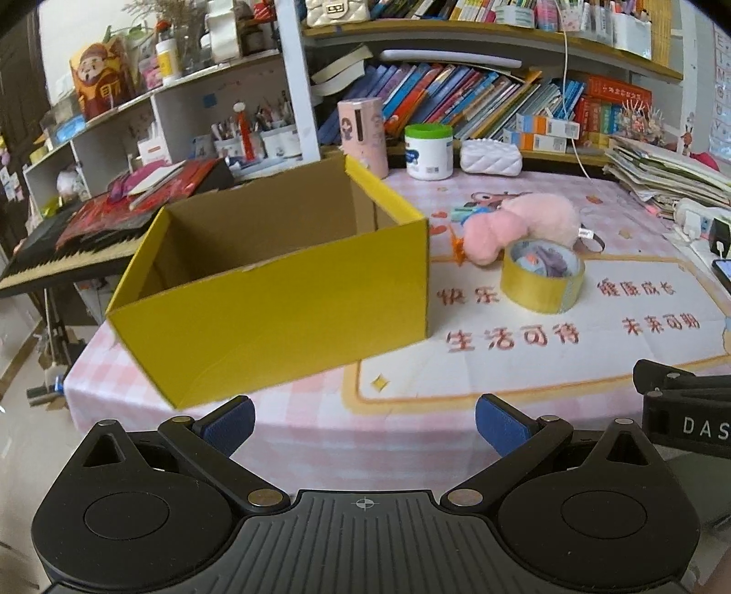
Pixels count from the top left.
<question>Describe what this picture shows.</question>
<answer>A black two-jawed gripper faces a cluttered table with a checkered cloth, holding an open yellow box, a roll of tape and a pink plush item, with bookshelves behind.</answer>
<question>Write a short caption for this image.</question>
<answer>Gripper facing a cluttered home desk</answer>
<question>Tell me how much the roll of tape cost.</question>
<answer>Can't tell from the photo.</answer>
<question>Estimate depth: the pink plush toy located at (521, 224). Answer in centimetres. Round it.</question>
<answer>34cm</answer>
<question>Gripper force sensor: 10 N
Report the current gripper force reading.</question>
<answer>The gripper force sensor reads 10 N.</answer>
